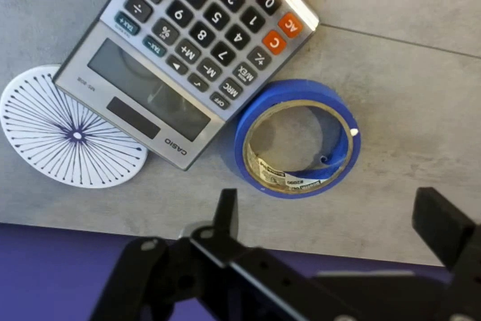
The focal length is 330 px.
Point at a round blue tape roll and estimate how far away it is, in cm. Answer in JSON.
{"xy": [302, 92], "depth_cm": 21.6}
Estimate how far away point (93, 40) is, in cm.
19.7
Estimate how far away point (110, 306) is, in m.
0.083
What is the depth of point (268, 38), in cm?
20.4
